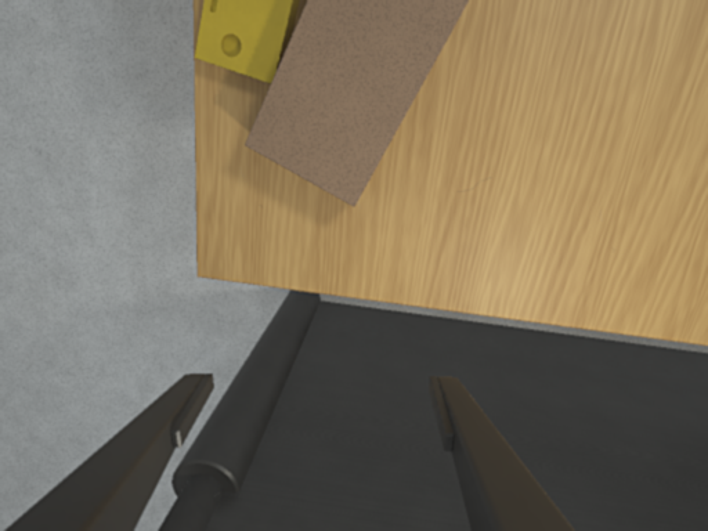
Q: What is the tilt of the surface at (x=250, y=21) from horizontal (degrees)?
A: roughly 0 deg
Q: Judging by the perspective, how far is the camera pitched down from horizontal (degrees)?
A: roughly 71 deg
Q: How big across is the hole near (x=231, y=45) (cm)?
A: roughly 1.9 centimeters
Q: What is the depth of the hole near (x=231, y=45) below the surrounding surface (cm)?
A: roughly 0.7 centimeters
